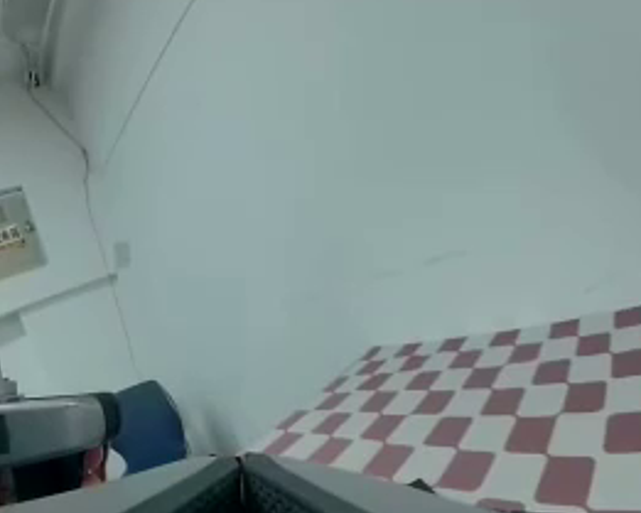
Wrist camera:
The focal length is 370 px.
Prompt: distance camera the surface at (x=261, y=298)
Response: That's 143.5 cm.

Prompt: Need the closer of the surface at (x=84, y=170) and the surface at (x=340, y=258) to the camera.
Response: The surface at (x=340, y=258) is closest.

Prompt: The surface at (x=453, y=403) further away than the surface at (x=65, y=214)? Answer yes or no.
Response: No

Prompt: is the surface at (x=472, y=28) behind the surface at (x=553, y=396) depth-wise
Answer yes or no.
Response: Yes

